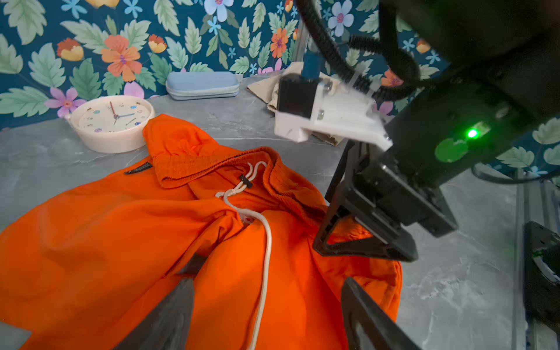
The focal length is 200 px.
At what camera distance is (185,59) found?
512mm

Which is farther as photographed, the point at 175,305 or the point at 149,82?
the point at 149,82

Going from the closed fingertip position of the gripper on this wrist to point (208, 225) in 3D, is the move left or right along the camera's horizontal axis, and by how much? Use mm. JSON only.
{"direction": "left", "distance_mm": 70}

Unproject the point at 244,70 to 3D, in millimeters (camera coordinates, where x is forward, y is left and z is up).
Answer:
(654, 85, 332)

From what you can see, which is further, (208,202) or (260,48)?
(260,48)

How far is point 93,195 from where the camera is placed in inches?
10.27

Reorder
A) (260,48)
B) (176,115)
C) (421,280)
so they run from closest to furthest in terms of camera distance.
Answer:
1. (421,280)
2. (176,115)
3. (260,48)

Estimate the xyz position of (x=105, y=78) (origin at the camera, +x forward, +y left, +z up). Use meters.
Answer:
(0.423, 0.355, 0.199)

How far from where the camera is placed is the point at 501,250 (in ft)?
1.04

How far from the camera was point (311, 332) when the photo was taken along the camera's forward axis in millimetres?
201

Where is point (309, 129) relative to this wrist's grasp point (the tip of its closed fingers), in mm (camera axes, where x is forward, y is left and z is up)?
(69, -34, 87)

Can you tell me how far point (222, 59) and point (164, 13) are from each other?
0.17m

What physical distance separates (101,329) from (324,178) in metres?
0.35

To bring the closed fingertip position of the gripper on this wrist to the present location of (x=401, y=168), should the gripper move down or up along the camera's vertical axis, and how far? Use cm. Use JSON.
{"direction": "up", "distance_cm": 5.6}

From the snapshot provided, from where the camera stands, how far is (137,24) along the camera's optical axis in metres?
0.41

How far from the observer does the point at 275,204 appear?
280mm

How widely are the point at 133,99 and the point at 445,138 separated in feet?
1.59

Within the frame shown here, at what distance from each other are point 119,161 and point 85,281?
20.2cm

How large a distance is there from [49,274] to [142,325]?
0.21 metres

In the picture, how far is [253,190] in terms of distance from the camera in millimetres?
293

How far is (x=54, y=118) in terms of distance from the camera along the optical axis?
396mm

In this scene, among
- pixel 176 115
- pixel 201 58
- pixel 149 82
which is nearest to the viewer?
pixel 176 115

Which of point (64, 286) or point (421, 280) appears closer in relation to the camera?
point (64, 286)

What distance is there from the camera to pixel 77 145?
13.29 inches

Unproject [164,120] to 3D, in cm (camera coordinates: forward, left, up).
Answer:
(32.5, 17.4, 8.8)

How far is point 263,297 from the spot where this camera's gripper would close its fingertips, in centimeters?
11.1
